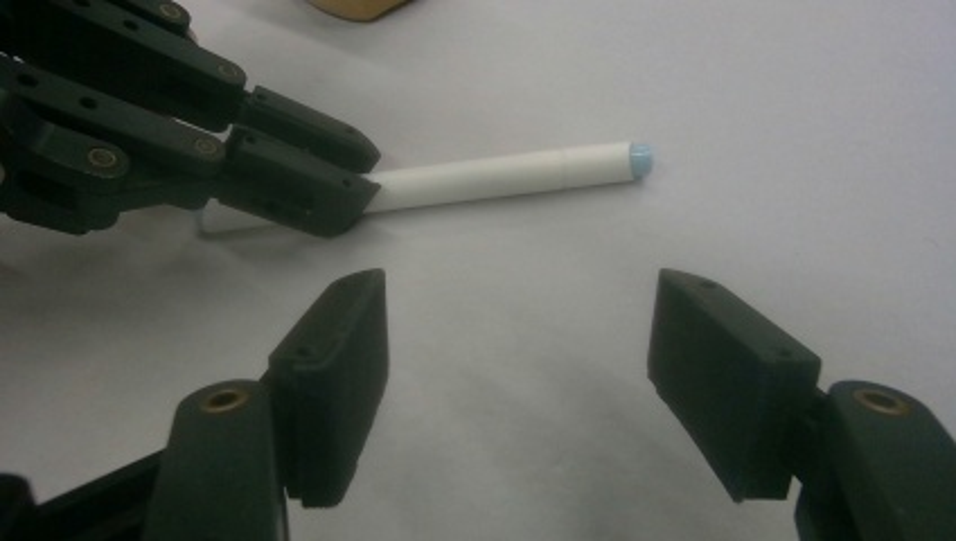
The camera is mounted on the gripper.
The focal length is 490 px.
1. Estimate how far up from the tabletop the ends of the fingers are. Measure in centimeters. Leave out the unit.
2.4
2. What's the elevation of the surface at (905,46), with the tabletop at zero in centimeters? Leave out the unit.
0.0
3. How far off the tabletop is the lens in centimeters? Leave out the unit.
12.0
